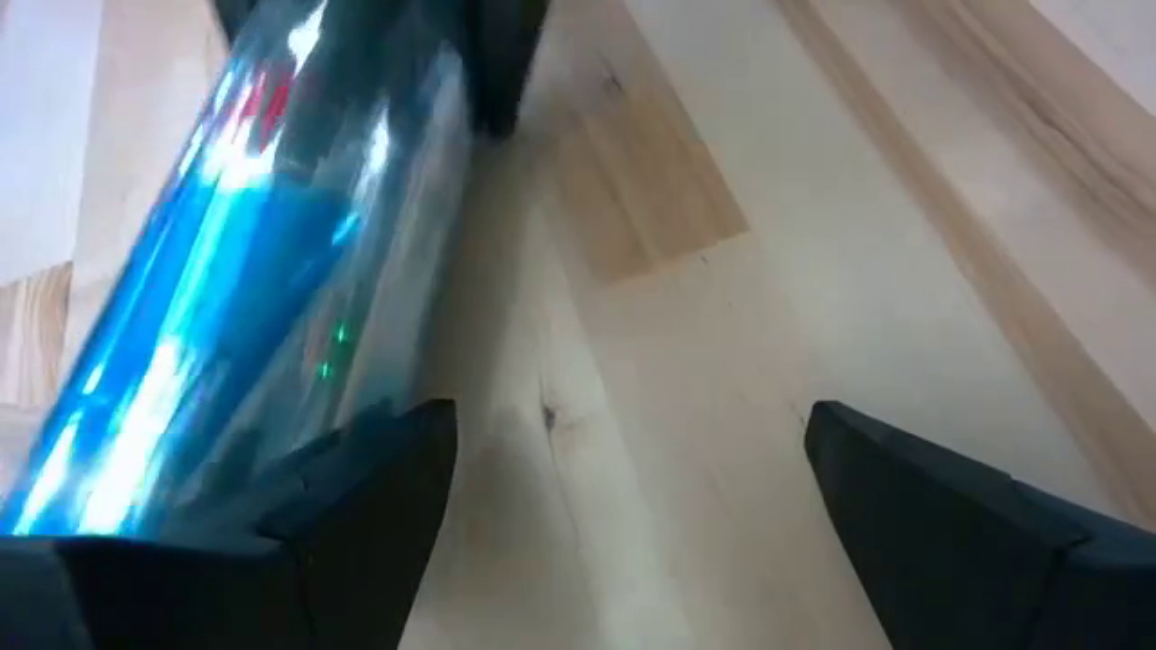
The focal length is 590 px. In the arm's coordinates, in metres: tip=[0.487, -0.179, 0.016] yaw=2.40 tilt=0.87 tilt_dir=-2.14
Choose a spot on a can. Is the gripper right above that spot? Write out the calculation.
Can: at (215, 271)
Going straight down, the gripper lands at: (639, 435)
Error right in the image ≈ -0.055 m
Error up in the image ≈ 0.013 m
Image right, in the arm's axes = (cos(yaw), sin(yaw)) = (cos(2.40), sin(2.40)) = (-0.737, 0.675)
Image up, in the arm's axes = (-sin(yaw), cos(yaw)) = (-0.675, -0.737)
Move = error right × image right + error up × image up = -0.055 × (-0.737, 0.675) + 0.013 × (-0.675, -0.737) = (0.032, -0.047) m
Goal = tip + move = (0.487, -0.179) + (0.032, -0.047) = (0.519, -0.226) m
Distance to move = √(0.032² + (-0.047)²) = 0.057 m
Lined up (within 0.02 m)? 0.057 ≥ 0.02, so no
